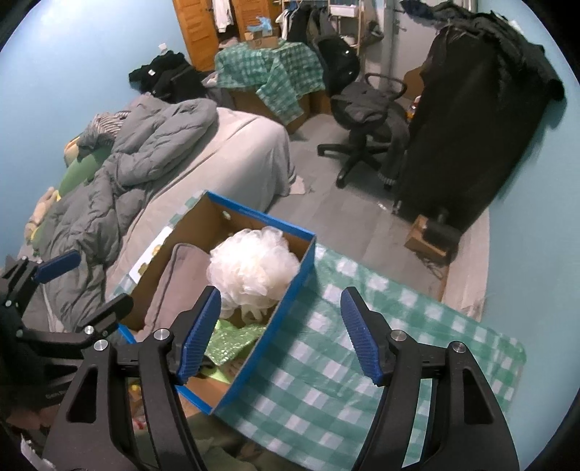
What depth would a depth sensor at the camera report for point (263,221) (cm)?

37

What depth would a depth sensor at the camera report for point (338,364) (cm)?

32

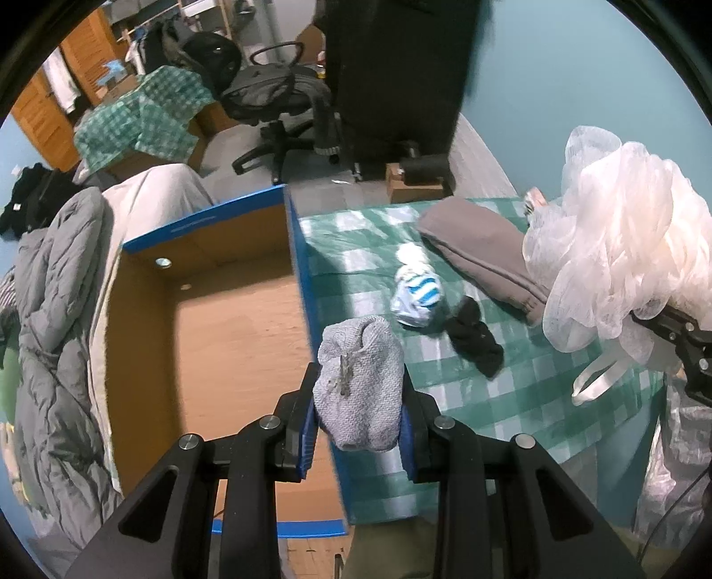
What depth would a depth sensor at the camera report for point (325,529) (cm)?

14

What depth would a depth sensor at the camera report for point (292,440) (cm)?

7

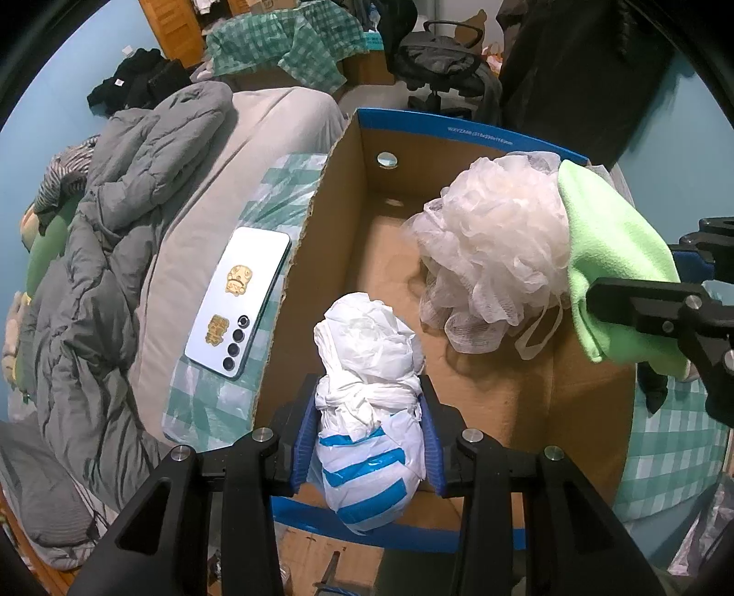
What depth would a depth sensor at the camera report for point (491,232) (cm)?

15

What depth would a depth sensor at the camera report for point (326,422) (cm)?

9

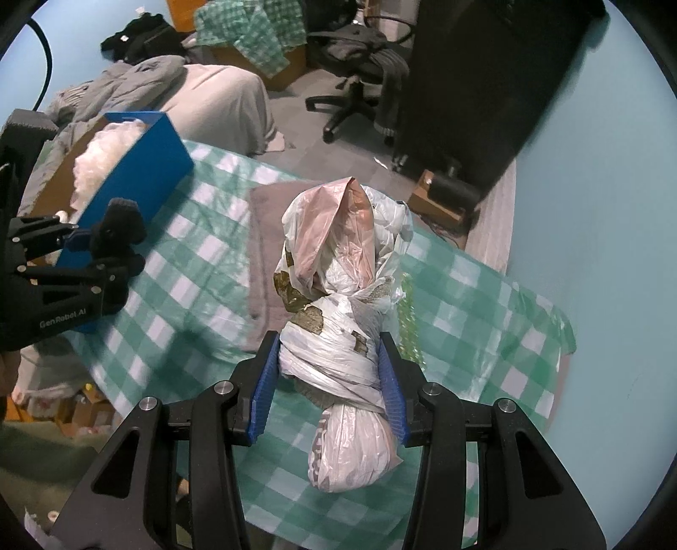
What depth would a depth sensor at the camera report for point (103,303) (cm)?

14

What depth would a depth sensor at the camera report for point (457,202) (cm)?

95

